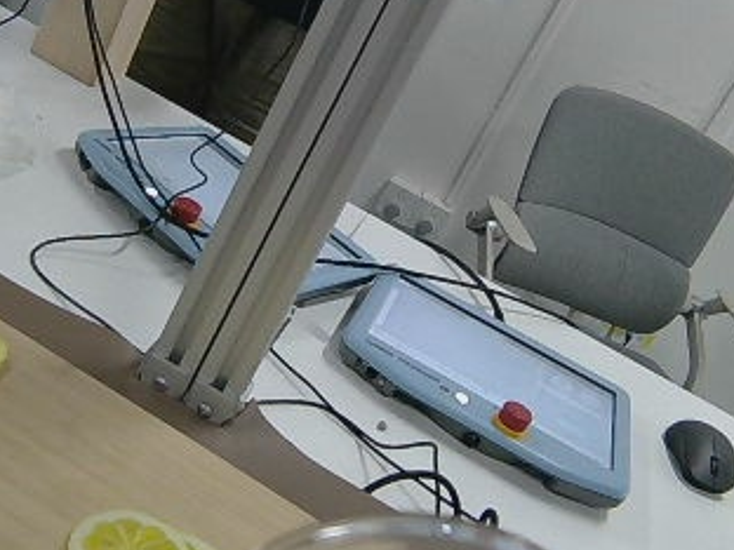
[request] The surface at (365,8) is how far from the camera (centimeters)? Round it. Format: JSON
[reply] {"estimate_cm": 57}
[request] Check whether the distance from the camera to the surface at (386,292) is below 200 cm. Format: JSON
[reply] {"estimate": true}
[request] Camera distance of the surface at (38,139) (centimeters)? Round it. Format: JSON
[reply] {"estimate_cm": 113}
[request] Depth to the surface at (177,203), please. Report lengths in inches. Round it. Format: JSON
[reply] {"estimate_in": 41}
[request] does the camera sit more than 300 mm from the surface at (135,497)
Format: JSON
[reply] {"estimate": true}
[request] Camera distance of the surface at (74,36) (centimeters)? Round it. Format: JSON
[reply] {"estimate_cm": 129}
